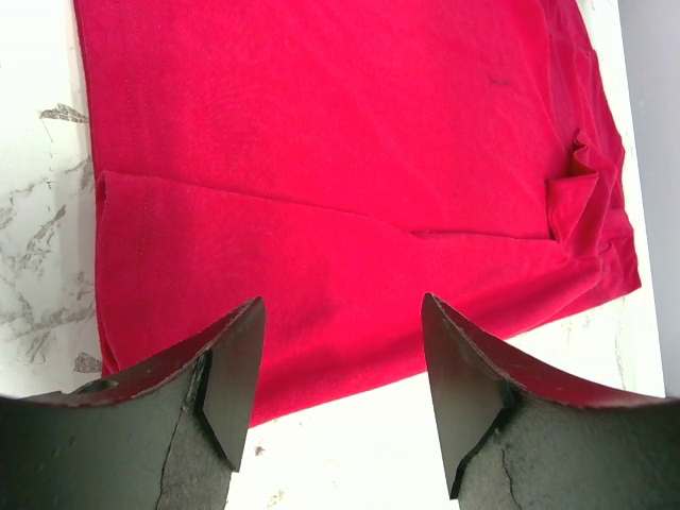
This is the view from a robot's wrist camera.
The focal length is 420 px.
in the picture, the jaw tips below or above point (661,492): above
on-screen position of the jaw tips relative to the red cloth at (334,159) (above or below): below
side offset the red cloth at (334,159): left by 0.005 metres
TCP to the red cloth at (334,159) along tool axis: 0.108 metres
